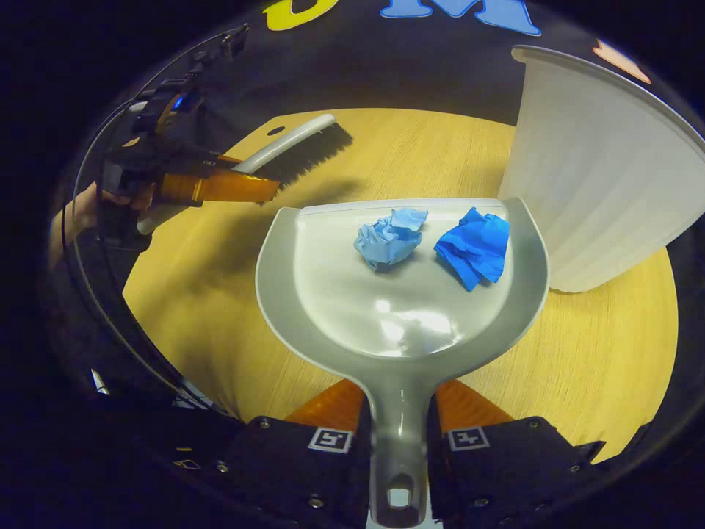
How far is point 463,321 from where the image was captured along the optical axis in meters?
0.14

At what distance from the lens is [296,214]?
19.6 cm

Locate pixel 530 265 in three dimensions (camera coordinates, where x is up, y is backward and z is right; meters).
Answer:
(0.002, -0.123, 0.111)

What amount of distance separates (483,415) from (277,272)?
159 mm

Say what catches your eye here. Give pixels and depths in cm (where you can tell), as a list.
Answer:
- crumpled light blue paper ball (388, 239)
- pale wooden desktop (589, 353)
- white ribbed plastic garbage bin (604, 176)
- glossy grey plastic dustpan (399, 323): 14.8 cm
- small grey plastic broom (296, 147)
- crumpled dark blue paper scrap (476, 246)

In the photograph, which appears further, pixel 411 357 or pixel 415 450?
pixel 411 357

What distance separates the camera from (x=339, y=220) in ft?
0.61

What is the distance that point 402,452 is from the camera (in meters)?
0.08

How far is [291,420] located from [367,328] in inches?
3.37

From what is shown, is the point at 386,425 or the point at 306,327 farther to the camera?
the point at 306,327

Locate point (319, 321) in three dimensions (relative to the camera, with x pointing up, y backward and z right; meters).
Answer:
(-0.043, -0.162, -0.023)

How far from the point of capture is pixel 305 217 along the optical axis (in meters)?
0.20

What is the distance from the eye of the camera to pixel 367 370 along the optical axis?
127 millimetres

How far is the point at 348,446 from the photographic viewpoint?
0.06 meters

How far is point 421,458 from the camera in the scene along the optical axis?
74 mm

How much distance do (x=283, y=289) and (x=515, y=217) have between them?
0.18 metres

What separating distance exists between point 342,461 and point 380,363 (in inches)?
3.41
